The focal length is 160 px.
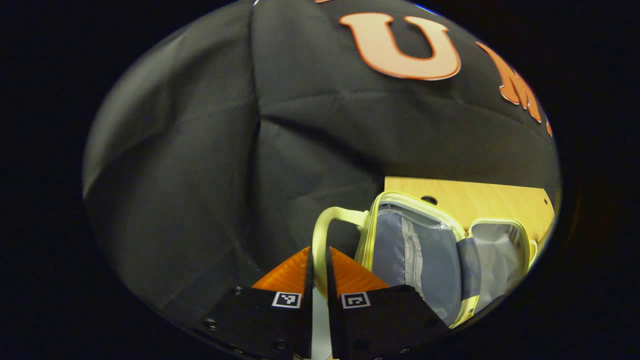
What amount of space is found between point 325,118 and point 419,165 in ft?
1.245

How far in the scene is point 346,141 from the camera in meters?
0.504

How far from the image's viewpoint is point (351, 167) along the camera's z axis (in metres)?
0.568

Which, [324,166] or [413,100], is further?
[324,166]

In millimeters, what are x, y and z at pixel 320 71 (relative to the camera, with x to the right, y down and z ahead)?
(4, -356, 344)

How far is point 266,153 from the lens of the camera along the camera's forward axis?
48.6 cm

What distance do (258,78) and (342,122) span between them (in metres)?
0.324

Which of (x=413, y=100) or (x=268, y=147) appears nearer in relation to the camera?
(x=413, y=100)

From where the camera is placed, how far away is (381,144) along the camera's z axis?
1.589 feet

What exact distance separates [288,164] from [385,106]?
0.372 metres

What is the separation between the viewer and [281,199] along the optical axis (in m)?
0.553

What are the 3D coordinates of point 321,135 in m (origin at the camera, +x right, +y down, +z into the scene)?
(0.008, -0.176, 0.495)

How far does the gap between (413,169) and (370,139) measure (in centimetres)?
21.3

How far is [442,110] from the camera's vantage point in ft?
1.025

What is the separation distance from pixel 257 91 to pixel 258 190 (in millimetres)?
370

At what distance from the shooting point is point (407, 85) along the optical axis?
1.020 ft

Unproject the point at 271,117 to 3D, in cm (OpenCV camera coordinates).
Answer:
(-15.3, -24.1, 45.8)

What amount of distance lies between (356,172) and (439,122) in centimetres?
36.3

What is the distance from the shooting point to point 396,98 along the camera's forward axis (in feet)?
1.158

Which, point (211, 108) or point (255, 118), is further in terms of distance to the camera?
point (255, 118)

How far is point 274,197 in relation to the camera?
0.532 m
